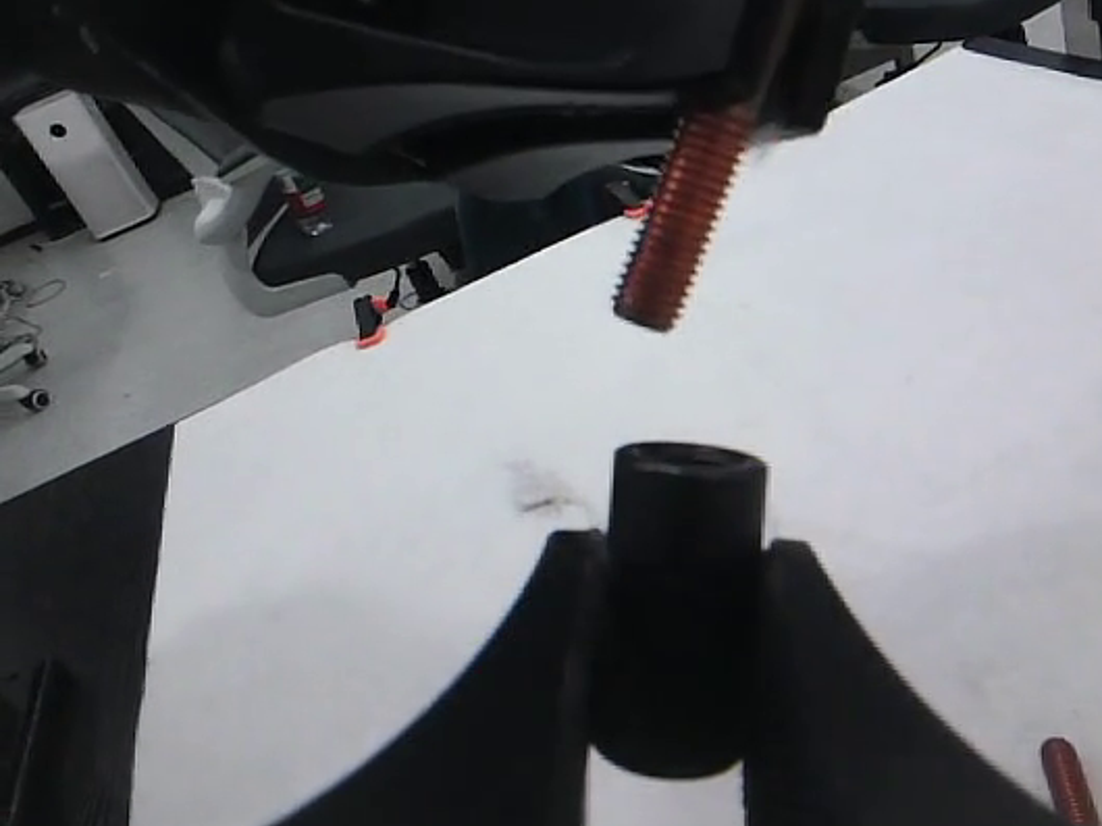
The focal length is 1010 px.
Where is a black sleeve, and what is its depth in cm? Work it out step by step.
Pixel: (683, 514)
Opposite edges: (661, 777), (697, 444)
Size in pixels = √((697 - 661)² + (777 - 444)²) = 335 px
Actual size ≈ 3.4 cm
Depth = focal length × actual size / size in pixels = 1010 × 3.4 / 335 = 10.3 cm
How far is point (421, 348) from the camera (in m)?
0.629
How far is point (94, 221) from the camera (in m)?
3.873
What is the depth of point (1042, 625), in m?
0.313
